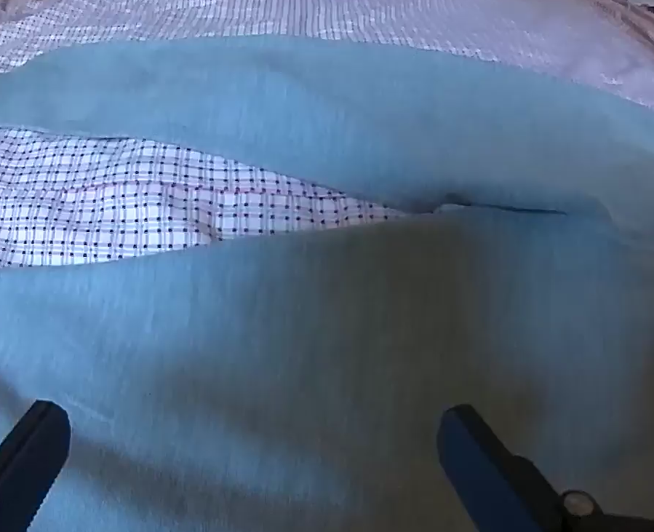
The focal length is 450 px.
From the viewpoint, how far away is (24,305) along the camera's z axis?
16.4 centimetres

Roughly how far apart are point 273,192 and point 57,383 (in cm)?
12.8

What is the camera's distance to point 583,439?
0.148 meters

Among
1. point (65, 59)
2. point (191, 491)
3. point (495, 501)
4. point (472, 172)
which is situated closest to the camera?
point (495, 501)

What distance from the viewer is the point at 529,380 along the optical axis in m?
0.162

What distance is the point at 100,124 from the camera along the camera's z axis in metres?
0.223

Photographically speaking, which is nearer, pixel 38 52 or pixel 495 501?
pixel 495 501

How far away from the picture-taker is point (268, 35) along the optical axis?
0.321 m

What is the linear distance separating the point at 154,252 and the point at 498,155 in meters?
0.191

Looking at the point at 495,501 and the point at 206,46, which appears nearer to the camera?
the point at 495,501

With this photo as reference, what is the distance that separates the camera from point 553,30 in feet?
1.503

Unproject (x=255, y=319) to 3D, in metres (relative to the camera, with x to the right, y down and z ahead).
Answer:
(-0.027, 0.021, 0.171)

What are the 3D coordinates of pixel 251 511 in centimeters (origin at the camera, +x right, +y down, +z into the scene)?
(-2.2, 8.0, 12.8)

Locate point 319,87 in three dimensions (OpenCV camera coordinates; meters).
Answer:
(-0.002, -0.109, 0.260)

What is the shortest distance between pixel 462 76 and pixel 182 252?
244 mm

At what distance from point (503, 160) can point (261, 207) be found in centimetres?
13.9

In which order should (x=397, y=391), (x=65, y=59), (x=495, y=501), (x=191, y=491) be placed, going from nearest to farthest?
(x=495, y=501) < (x=191, y=491) < (x=397, y=391) < (x=65, y=59)

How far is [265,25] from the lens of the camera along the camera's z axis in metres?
0.339

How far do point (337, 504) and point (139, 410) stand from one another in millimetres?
77

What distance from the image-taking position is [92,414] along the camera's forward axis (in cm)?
14.0

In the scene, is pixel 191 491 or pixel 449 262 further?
pixel 449 262

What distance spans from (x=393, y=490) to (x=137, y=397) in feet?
0.317

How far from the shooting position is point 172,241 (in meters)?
0.189
